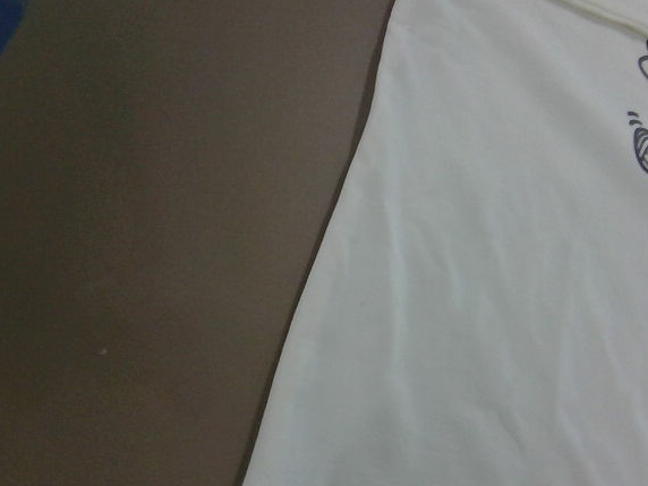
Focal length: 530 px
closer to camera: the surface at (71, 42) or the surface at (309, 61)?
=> surface at (71, 42)
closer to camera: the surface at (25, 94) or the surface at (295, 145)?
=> surface at (25, 94)
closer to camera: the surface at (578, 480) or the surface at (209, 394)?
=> surface at (209, 394)
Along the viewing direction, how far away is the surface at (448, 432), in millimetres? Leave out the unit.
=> 215
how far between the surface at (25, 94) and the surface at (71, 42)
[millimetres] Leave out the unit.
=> 26
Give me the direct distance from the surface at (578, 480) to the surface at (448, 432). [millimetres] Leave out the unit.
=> 69
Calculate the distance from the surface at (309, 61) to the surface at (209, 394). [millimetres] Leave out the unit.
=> 142
